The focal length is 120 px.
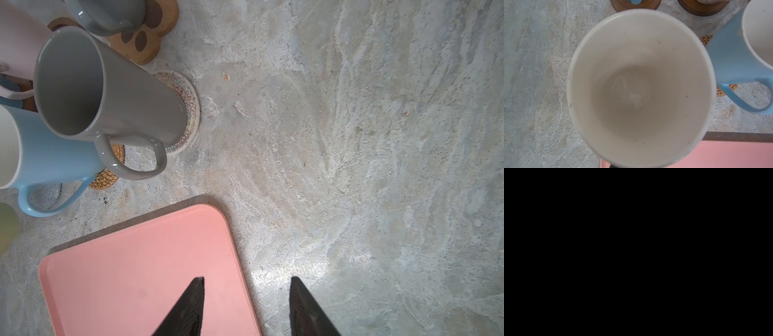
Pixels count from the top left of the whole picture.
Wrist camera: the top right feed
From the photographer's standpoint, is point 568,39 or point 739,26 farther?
point 568,39

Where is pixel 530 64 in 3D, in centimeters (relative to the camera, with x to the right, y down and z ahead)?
(-21.8, -3.7, 22.6)

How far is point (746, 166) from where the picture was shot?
0.215m

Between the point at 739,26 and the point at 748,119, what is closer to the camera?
the point at 739,26

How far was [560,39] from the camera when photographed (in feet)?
0.776

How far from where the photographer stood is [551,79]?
223mm

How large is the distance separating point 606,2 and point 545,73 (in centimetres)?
18.5

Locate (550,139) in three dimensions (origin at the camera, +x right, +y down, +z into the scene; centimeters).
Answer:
(-15.9, 9.3, 20.6)

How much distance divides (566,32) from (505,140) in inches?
8.79

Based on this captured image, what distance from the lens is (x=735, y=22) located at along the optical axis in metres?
0.141

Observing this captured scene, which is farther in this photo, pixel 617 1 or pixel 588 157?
pixel 617 1

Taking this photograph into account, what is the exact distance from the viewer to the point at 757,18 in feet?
0.524

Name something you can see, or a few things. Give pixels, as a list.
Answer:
- yellow-green mug [639,91]

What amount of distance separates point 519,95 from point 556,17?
0.165m

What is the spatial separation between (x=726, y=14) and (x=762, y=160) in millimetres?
251

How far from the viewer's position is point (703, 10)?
0.247 metres

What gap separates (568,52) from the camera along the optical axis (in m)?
0.233

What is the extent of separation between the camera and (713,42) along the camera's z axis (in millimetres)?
181
